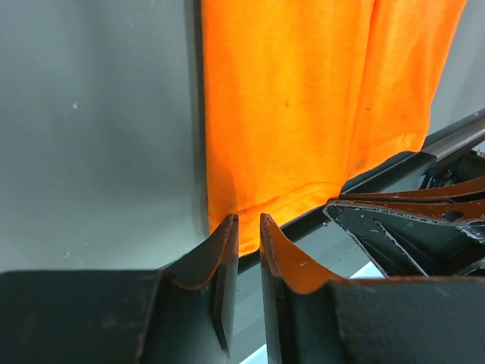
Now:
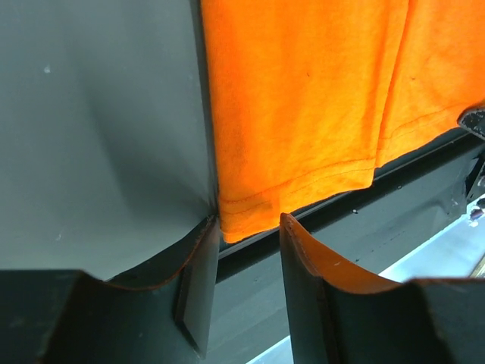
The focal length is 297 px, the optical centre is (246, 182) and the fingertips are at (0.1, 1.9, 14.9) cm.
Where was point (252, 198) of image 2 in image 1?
[242, 213]
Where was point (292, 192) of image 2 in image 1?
[278, 210]
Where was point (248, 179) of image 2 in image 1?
[239, 197]
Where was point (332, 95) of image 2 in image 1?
[308, 124]
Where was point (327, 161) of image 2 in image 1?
[305, 181]
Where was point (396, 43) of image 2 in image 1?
[358, 84]
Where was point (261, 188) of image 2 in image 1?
[250, 205]
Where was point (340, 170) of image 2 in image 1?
[314, 189]
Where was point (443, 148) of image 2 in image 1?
[397, 165]
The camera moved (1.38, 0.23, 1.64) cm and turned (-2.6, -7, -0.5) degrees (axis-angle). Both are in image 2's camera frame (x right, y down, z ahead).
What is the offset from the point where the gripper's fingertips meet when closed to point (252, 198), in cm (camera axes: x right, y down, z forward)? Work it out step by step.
Same point in image 1: (242, 213)
Lens distortion: small
With the camera's turn undone = (242, 213) rotated by (2.6, 7, 0.5) degrees = (278, 200)
Disparity in x = 278 − 252 = 26 px
Pixels from centre = 278 − 246 = 32 px
Depth = (focal length × move right − pixels from centre × move ahead) / disparity = (297 × 1.38 − 32 × 1.64) / 26 = (409.86 − 52.48) / 26 = 357.38 / 26 = 13.7 cm
Right of the camera = (x − centre x) × depth / focal length = (252 − 246) × 13.7 / 297 = 0.3 cm
Down from the camera = (y − centre y) × depth / focal length = (198 − 182) × 13.7 / 297 = 0.7 cm
From the fingertips = (right, down, depth) − fingertips = (0.3, 0.7, 13.7) − (0.1, 1.9, 14.9) = (0.2, -1.2, -1.2) cm
Is that point where the fingertips would close? maybe
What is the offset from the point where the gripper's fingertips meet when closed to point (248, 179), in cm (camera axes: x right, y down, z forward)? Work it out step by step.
Same point in image 1: (239, 197)
Lens distortion: small
With the camera's turn undone = (239, 197) rotated by (2.6, 7, 0.5) degrees = (275, 184)
Disparity in x = 275 − 248 = 27 px
Pixels from centre = 275 − 246 = 29 px
Depth = (focal length × move right − pixels from centre × move ahead) / disparity = (297 × 1.38 − 29 × 1.64) / 27 = (409.86 − 47.56) / 27 = 362.3 / 27 = 13.4 cm
Right of the camera = (x − centre x) × depth / focal length = (248 − 246) × 13.4 / 297 = 0.1 cm
Down from the camera = (y − centre y) × depth / focal length = (179 − 182) × 13.4 / 297 = -0.1 cm
From the fingertips = (right, down, depth) − fingertips = (0.1, -0.1, 13.4) − (0.1, 1.9, 14.9) = (0.0, -2.0, -1.5) cm
Is that point where the fingertips would close? no
